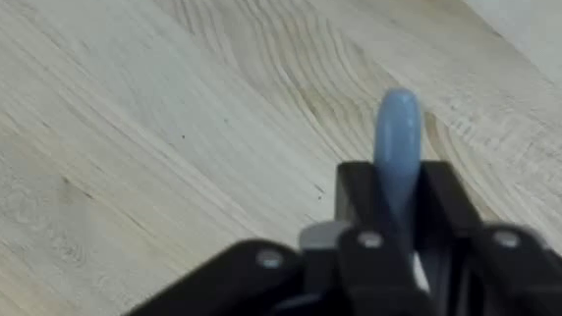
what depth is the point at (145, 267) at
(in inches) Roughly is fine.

approx. 13in

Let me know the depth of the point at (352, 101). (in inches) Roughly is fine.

approx. 12in

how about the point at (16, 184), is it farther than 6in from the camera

yep

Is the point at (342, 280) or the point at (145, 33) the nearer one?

the point at (342, 280)

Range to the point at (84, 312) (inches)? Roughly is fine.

approx. 13in

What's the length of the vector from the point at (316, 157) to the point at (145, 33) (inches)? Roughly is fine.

approx. 4in

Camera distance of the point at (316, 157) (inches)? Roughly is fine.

approx. 12in

